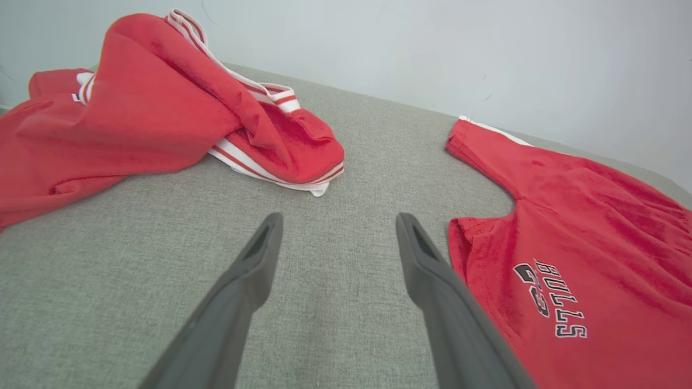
Input: Pick the farther one: the point at 127,243 or the point at 271,53.
Output: the point at 271,53
Input: Pick the farther one: the point at 644,340 or the point at 330,17.
Output: the point at 330,17
Input: Pick the farther one: the point at 341,315 or the point at 304,37.
Output: the point at 304,37
